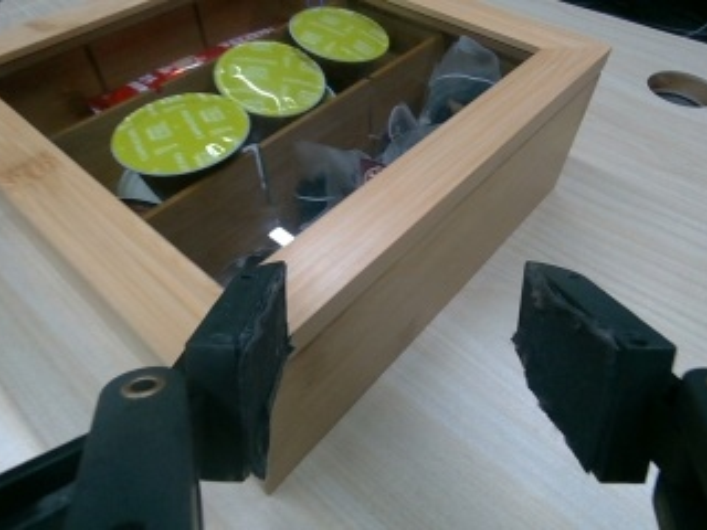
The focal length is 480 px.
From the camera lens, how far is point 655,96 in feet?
1.139

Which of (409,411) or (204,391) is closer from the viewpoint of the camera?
(204,391)

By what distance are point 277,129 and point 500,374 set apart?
0.502 ft

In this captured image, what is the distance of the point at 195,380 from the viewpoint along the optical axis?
7.2cm

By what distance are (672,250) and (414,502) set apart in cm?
19.2

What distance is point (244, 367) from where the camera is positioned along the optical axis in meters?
0.071

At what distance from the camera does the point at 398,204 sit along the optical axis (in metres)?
0.155

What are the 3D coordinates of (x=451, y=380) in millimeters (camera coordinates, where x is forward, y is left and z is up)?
(209, -43, -51)

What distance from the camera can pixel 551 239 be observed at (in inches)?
10.20

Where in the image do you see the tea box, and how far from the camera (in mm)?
(359,274), 139 mm

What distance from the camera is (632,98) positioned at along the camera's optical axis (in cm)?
34.5

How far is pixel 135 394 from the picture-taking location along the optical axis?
66mm

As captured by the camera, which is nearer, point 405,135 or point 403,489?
point 403,489

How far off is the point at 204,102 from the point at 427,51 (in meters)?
0.119

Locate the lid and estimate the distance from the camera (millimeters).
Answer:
[270,80], 232 millimeters

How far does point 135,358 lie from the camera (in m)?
0.218

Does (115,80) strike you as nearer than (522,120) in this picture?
No

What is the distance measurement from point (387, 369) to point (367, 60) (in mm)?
155

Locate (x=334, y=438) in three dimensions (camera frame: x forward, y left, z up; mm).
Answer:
(194, 8, -70)
